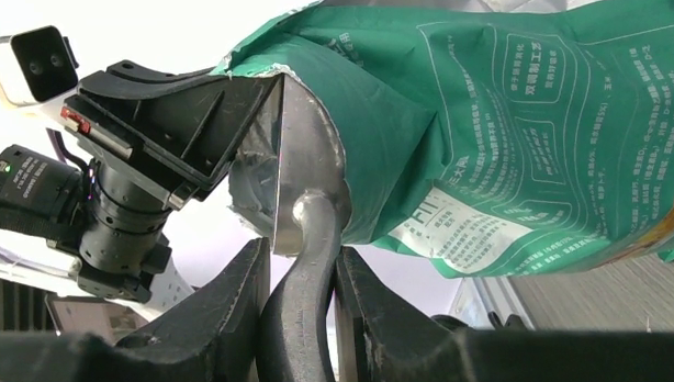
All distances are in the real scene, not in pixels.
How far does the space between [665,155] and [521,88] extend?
80 millimetres

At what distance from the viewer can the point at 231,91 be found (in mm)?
275

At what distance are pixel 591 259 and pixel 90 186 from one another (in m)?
0.323

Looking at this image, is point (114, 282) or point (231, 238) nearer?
point (114, 282)

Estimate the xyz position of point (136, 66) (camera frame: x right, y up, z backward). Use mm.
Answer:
(-135, 83, -310)

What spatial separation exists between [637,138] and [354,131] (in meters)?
0.140

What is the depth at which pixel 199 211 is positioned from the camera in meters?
0.813

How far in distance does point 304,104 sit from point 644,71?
159mm

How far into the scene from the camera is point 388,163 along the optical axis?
188 mm

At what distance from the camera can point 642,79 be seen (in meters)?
0.218

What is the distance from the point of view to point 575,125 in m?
0.216

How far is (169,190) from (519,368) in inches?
10.91

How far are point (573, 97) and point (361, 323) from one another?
17.4 cm

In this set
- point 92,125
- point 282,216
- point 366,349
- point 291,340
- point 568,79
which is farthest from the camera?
point 92,125

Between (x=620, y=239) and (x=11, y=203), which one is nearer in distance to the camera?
(x=620, y=239)

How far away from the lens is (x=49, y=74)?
293mm

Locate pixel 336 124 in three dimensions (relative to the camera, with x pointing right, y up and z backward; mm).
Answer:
(-1, 23, -166)

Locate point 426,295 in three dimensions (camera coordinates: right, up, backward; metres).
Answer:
(0.159, -0.190, -0.865)

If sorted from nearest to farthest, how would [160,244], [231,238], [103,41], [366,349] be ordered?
[366,349] < [160,244] < [103,41] < [231,238]

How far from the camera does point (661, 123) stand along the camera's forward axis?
0.223m

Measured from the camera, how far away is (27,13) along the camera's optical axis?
0.700m

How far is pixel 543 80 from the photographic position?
0.210m

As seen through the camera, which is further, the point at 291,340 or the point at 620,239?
the point at 620,239
